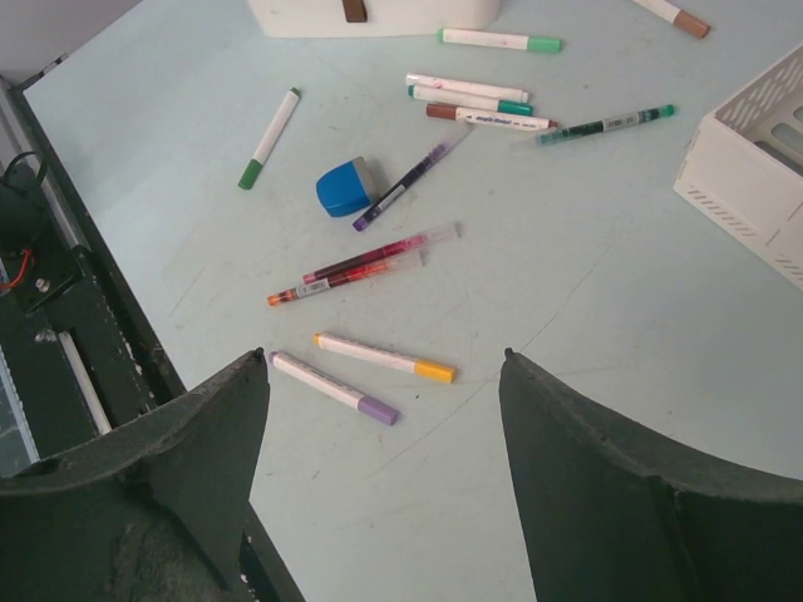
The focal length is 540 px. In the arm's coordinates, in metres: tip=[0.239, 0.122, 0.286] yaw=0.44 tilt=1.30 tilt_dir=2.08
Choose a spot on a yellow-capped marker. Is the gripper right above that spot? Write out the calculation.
Yellow-capped marker: pixel (425, 369)
Going straight down, the gripper lands at: (473, 466)
Gap right in the picture ≈ -0.032 m
Gap up in the picture ≈ 0.073 m
Picture right, in the arm's axes = (cos(yaw), sin(yaw)) = (cos(0.44), sin(0.44)) = (0.905, 0.426)
Picture up, in the arm's axes = (-sin(yaw), cos(yaw)) = (-0.426, 0.905)
Move = gap right * picture right + gap up * picture up = -0.032 * (0.905, 0.426) + 0.073 * (-0.426, 0.905) = (-0.060, 0.052) m
New position = tip + move = (0.239, 0.122) + (-0.060, 0.052) = (0.179, 0.174) m
Length of the move = sqrt((-0.060)^2 + 0.052^2) = 0.079 m
Lined up (within 0.02 m)? 0.079 >= 0.02, so no
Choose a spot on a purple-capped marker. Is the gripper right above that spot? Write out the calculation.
Purple-capped marker: pixel (366, 404)
Going straight down, the gripper lands at: (473, 466)
Gap right in the picture ≈ -0.079 m
Gap up in the picture ≈ 0.047 m
Picture right, in the arm's axes = (cos(yaw), sin(yaw)) = (cos(0.44), sin(0.44)) = (0.905, 0.426)
Picture up, in the arm's axes = (-sin(yaw), cos(yaw)) = (-0.426, 0.905)
Move = gap right * picture right + gap up * picture up = -0.079 * (0.905, 0.426) + 0.047 * (-0.426, 0.905) = (-0.092, 0.009) m
New position = tip + move = (0.239, 0.122) + (-0.092, 0.009) = (0.147, 0.131) m
Length of the move = sqrt((-0.092)^2 + 0.009^2) = 0.092 m
Lined up (within 0.02 m)? 0.092 >= 0.02, so no
